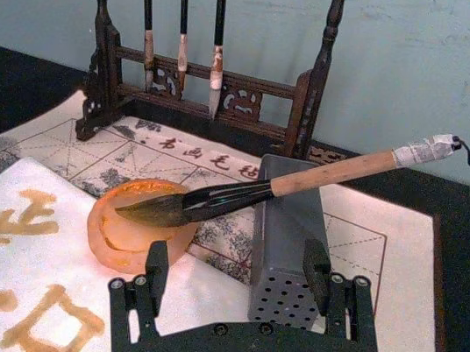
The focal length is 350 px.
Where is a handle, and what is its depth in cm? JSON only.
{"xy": [434, 148], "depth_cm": 20.1}
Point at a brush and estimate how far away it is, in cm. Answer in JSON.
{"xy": [206, 203], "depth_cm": 26.1}
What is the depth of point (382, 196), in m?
0.37
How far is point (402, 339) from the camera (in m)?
0.23
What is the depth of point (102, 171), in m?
0.38
